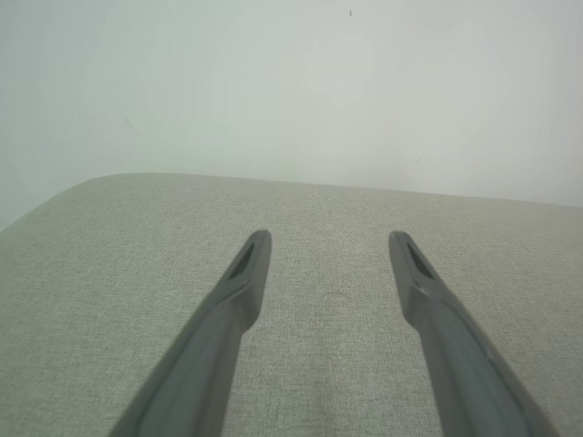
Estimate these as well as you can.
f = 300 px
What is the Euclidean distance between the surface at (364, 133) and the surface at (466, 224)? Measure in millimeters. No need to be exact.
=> About 310 millimetres, straight-line.
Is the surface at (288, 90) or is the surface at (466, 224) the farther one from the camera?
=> the surface at (288, 90)
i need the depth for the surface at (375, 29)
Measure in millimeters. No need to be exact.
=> 512 millimetres from the camera.
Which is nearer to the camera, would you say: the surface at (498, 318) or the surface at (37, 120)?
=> The surface at (498, 318), it seems.
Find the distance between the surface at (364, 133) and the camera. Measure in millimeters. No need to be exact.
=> It's roughly 598 millimetres from the lens.
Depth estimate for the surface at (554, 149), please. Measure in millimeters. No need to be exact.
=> That's 589 millimetres.
